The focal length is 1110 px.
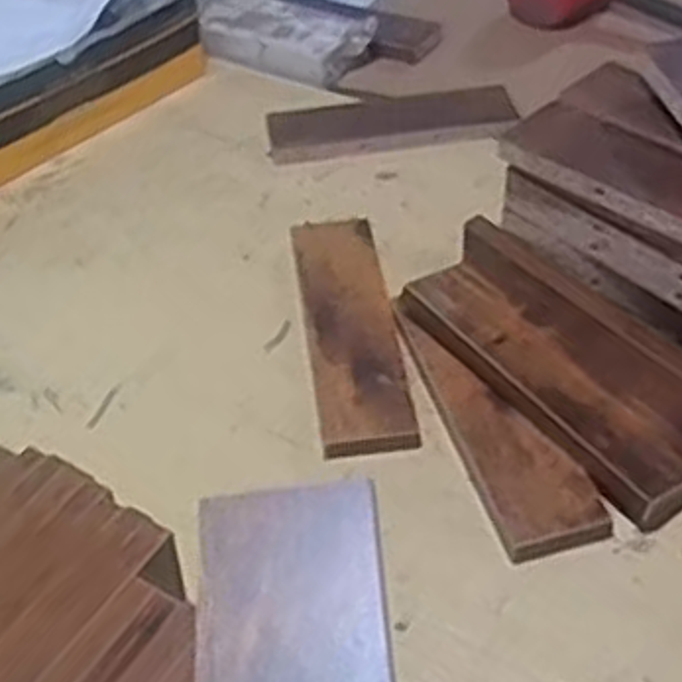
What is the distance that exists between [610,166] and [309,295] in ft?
0.79

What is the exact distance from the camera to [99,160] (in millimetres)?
951

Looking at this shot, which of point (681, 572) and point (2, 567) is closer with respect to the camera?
point (2, 567)

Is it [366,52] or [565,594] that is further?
[366,52]

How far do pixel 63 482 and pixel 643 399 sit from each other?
34.6 cm

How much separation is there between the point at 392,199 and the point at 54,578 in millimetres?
445

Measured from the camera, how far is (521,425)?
2.246 feet

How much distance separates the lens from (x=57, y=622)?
0.55m

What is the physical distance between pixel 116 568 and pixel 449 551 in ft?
0.62

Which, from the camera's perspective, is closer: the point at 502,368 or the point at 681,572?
the point at 681,572

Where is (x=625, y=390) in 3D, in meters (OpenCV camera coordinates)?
(0.175, 0.029, 0.693)

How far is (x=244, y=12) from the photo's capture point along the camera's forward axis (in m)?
1.09

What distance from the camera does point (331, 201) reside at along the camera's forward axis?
88.3cm

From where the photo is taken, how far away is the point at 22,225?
2.896 feet

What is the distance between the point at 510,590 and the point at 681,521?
0.11m

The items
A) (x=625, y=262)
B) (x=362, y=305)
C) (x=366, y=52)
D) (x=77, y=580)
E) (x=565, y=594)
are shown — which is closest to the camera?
(x=77, y=580)

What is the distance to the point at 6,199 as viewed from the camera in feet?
3.00

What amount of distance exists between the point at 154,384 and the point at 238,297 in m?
0.10

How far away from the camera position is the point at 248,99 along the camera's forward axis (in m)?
1.01

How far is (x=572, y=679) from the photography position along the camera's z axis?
1.939 feet

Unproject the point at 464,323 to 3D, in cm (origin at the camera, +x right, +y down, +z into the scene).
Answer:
(8.1, -1.2, 73.4)

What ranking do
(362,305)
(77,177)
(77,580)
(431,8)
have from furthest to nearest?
(431,8)
(77,177)
(362,305)
(77,580)

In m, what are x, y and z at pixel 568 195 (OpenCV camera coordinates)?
(0.143, -0.091, 0.692)
